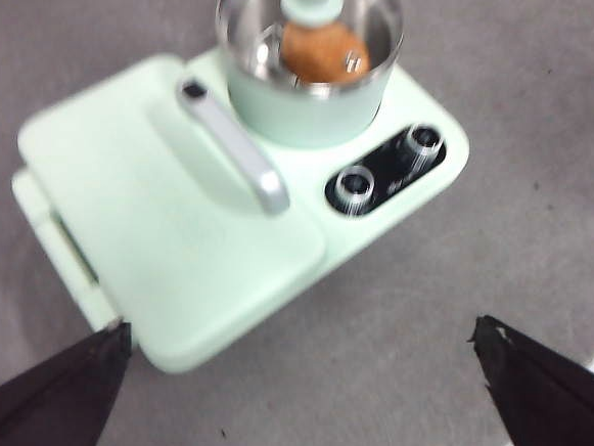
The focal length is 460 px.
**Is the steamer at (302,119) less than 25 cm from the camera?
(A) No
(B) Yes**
A

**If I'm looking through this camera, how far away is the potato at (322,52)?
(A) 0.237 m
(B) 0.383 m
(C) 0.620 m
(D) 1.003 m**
B

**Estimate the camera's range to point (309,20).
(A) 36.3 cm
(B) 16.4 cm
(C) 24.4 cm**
A

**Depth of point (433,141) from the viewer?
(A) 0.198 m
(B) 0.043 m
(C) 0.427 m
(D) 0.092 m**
C

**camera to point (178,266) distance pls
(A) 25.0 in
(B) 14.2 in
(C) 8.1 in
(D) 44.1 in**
B

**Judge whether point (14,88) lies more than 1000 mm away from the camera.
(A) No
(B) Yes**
A

